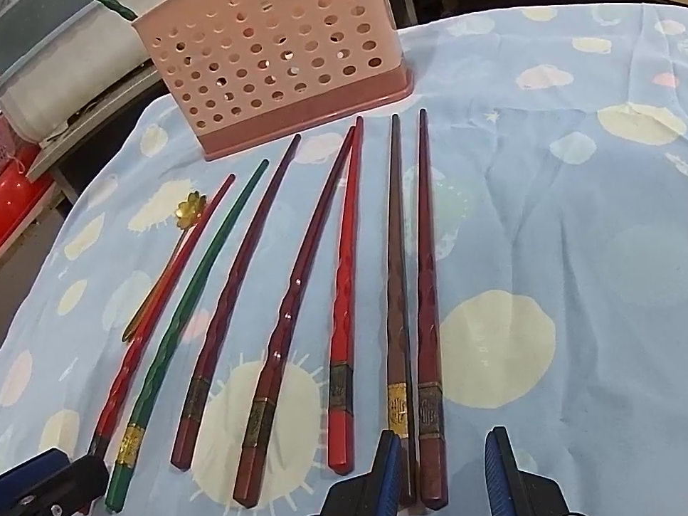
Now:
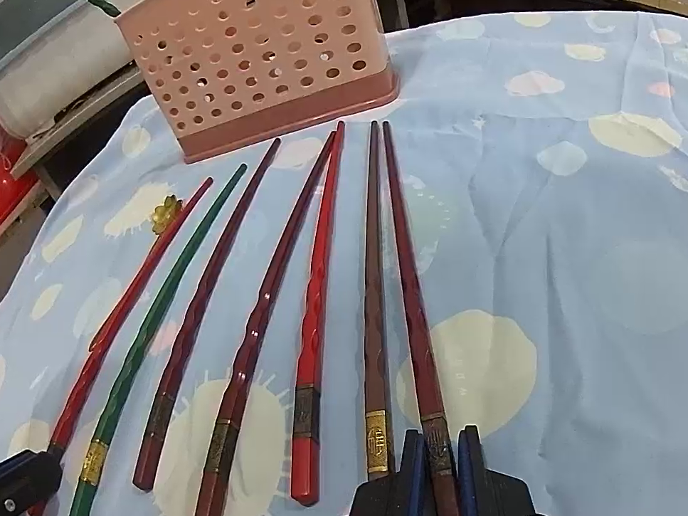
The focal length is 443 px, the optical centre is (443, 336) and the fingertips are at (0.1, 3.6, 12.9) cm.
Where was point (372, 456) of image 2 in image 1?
[394, 424]
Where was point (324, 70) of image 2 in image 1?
[341, 67]
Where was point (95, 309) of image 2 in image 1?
[124, 302]
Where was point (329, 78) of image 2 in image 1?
[346, 75]
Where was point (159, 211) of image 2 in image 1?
[183, 207]
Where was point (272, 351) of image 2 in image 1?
[305, 333]
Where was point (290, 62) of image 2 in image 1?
[308, 60]
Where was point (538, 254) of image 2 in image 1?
[552, 238]
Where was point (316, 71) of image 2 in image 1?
[333, 69]
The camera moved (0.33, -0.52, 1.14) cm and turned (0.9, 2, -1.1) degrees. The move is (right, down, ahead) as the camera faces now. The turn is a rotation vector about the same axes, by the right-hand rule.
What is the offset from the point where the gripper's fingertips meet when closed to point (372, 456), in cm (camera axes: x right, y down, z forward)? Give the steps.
Match in image 1: (394, 424)
Lens distortion: small
Corrected for the turn = (394, 424) rotated by (-0.9, -2, 1.1) degrees = (376, 431)
Parallax in y = 431 - 456 = -25 px
Pixels from centre = 431 - 336 = 95 px
Depth = (focal length · move down - pixels from centre · move ahead) / parallax = (443 · (-0.52) - 95 · 1.14) / (-25) = (-230.36 - 108.3) / (-25) = -338.66 / (-25) = 13.5 cm
Right of the camera = (x - centre x) · depth / focal length = (372 - 443) · 13.5 / 443 = -2.2 cm
Down from the camera = (y - centre y) · depth / focal length = (456 - 336) · 13.5 / 443 = 3.7 cm
Offset = (right, down, depth) - fingertips = (-2.2, 3.7, 13.5) - (0.1, 3.6, 12.9) = (-2.3, 0.1, 0.6) cm
Between the fingers? maybe
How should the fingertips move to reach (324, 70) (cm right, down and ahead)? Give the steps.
Match in image 1: (341, 67)
Lens distortion: too large to triangulate
Depth ≈ 25.4 cm
Right of the camera ≈ -8.1 cm
Down from the camera ≈ -18.2 cm
Offset = (right, down, depth) - fingertips = (-8.1, -18.2, 25.4) - (0.1, 3.6, 12.9) = (-8.2, -21.8, 12.5) cm
Between the fingers? no
